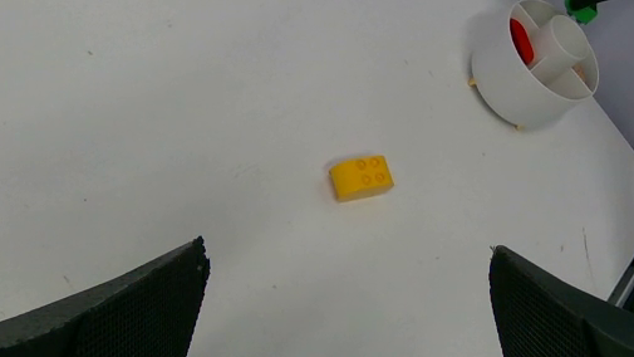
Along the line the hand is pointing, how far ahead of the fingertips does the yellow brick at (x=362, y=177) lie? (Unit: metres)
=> 0.237 metres
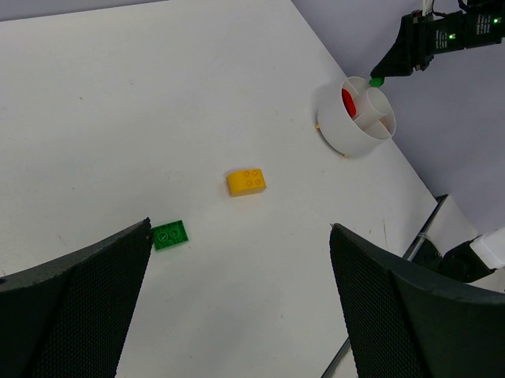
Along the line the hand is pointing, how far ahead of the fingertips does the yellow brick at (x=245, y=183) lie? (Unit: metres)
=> 0.237 metres
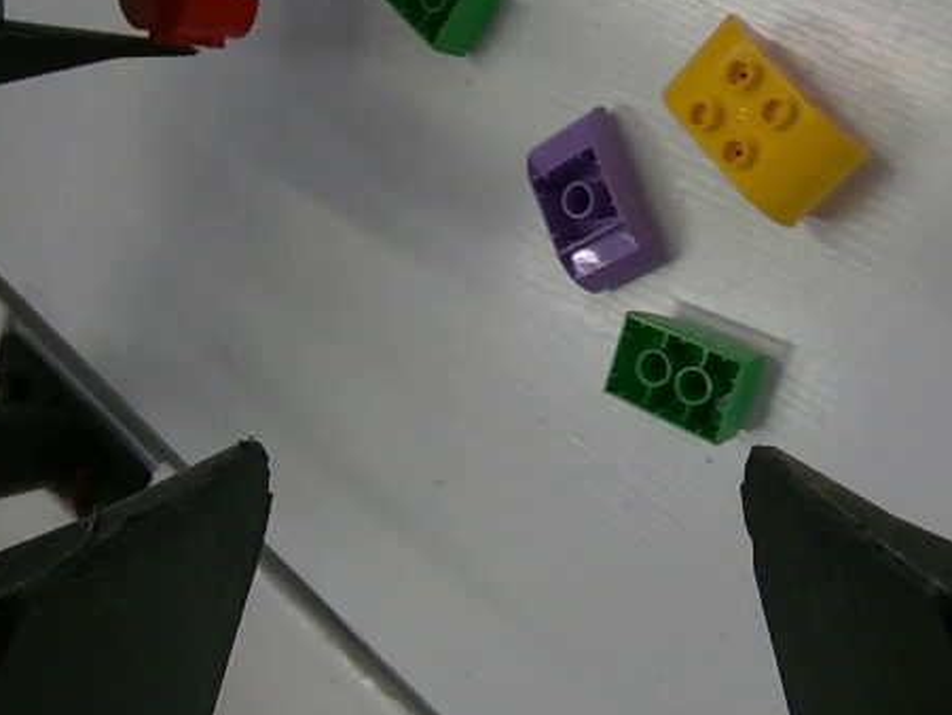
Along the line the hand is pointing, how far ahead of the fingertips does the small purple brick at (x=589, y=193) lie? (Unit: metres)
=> 0.156 metres
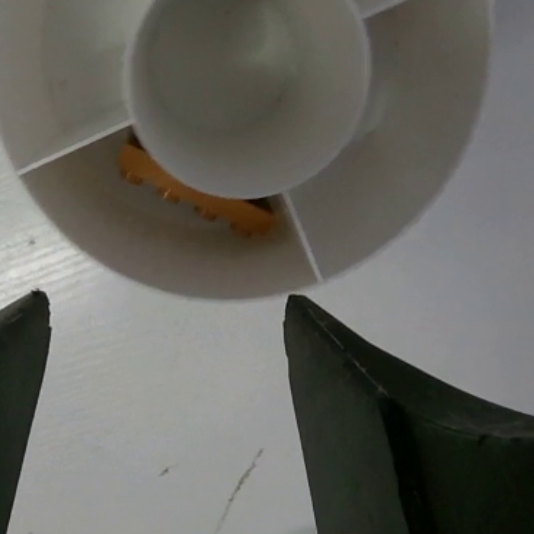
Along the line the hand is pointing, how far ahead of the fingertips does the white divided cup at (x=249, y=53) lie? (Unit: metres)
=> 0.121 metres
